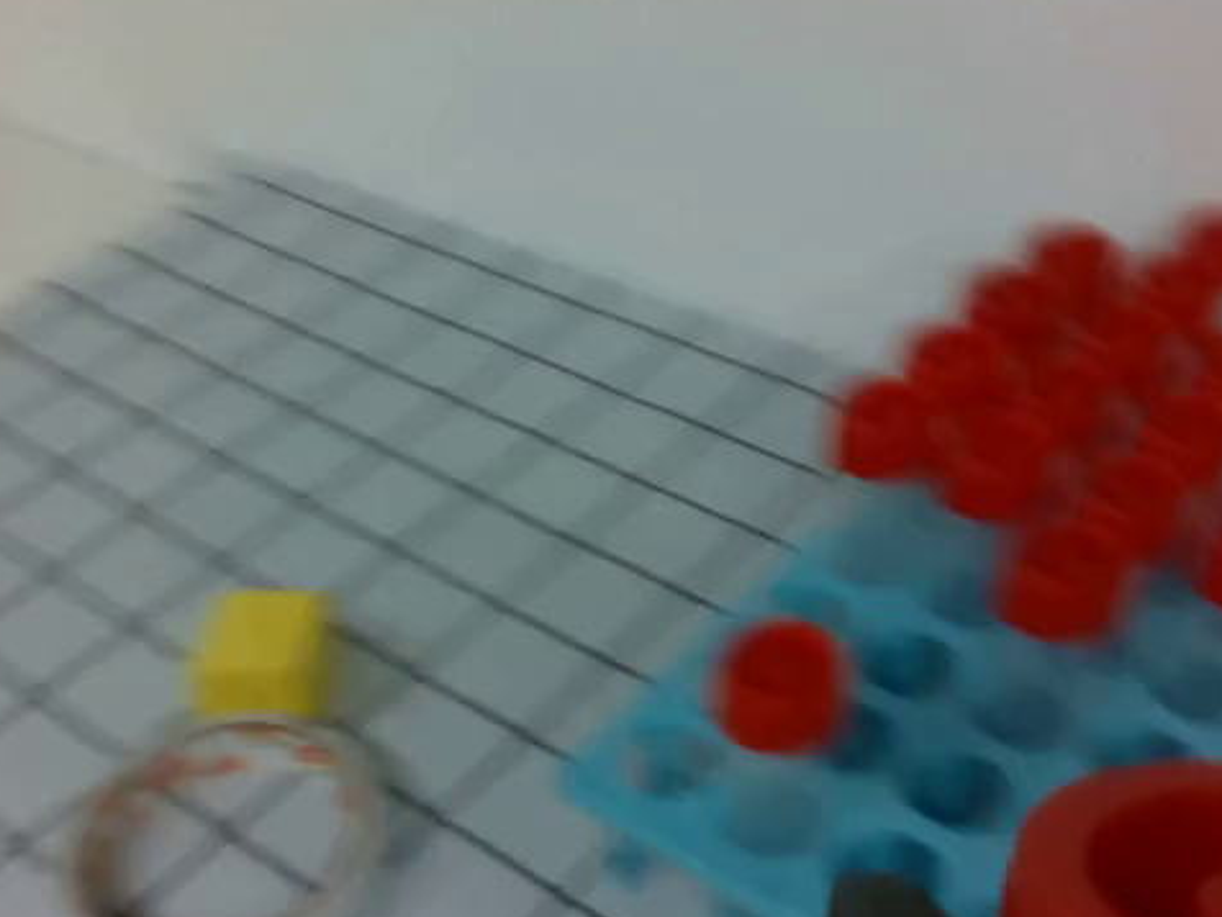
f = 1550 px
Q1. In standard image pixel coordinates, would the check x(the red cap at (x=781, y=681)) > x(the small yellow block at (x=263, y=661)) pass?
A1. Yes.

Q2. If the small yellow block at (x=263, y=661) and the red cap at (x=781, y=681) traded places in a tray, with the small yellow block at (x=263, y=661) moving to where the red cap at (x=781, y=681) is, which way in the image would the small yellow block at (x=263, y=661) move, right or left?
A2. Right.

